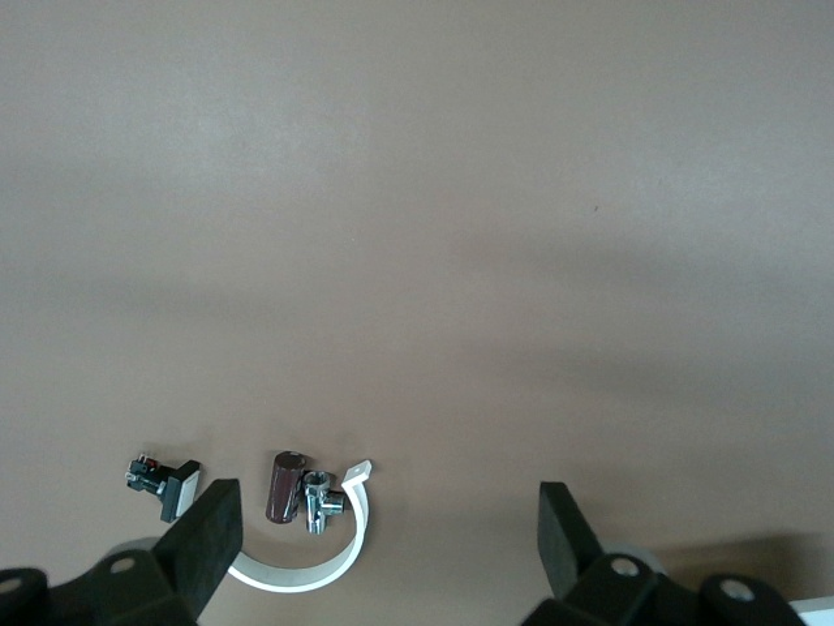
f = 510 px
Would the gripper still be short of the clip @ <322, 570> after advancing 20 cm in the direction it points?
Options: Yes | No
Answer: Yes
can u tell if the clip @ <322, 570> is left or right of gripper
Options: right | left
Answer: left
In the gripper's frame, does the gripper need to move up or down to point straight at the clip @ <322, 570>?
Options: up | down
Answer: down
